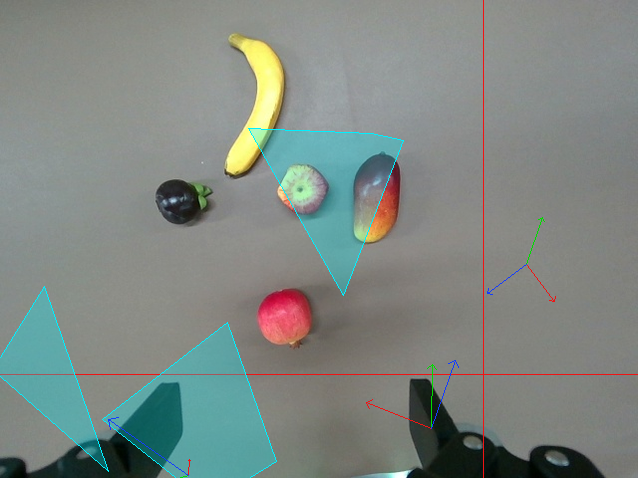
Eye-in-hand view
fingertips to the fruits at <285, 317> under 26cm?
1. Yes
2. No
2
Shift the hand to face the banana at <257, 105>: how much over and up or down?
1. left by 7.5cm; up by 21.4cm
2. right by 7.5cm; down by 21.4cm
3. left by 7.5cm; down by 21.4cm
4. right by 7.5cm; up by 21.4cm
1
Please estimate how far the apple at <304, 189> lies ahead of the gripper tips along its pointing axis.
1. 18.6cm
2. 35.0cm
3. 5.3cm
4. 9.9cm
2
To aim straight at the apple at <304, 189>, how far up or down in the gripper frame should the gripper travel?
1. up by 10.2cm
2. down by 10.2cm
1
